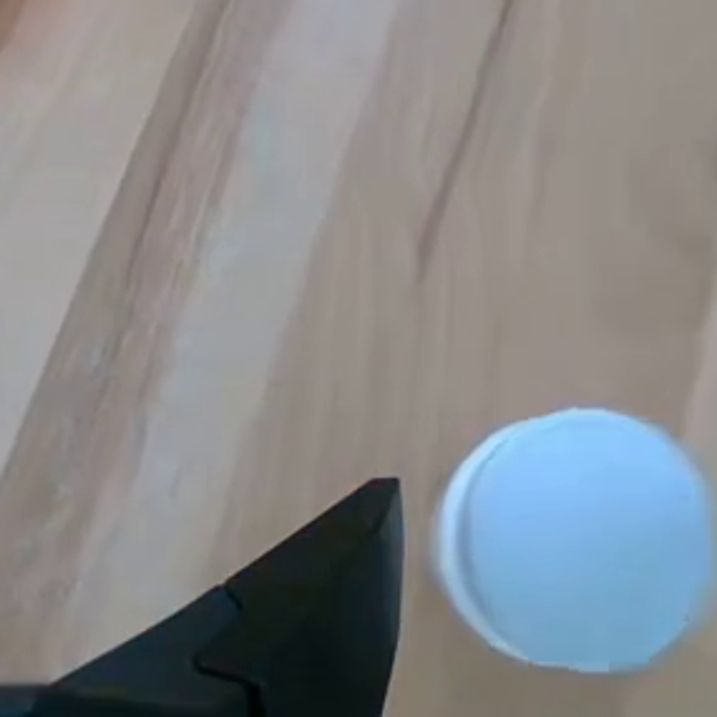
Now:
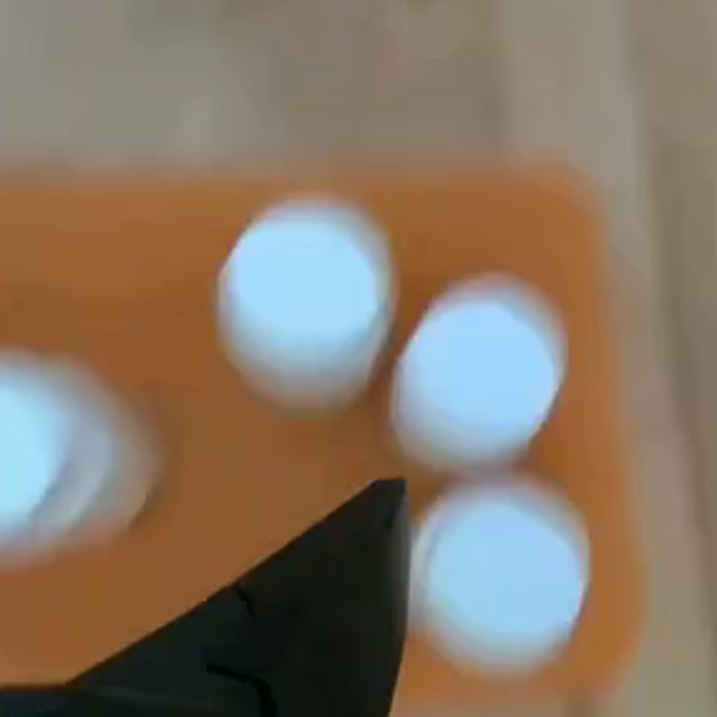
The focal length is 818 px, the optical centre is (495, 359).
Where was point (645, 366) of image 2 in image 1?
out of view
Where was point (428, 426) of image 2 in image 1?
out of view
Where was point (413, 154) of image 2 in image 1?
out of view
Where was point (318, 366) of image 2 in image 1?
out of view
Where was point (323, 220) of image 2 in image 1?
out of view
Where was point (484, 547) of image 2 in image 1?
out of view
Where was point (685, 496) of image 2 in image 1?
out of view
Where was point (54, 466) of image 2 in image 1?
out of view
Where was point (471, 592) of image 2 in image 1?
out of view
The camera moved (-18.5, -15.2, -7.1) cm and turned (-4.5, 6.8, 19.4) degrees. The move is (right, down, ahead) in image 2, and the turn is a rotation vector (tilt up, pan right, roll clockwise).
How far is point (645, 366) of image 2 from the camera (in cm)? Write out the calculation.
Same point in image 1: out of view, so can't triangulate
Depth ≈ 25.9 cm
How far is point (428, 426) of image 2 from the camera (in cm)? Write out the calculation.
Same point in image 1: out of view, so can't triangulate
Depth ≈ 17.5 cm
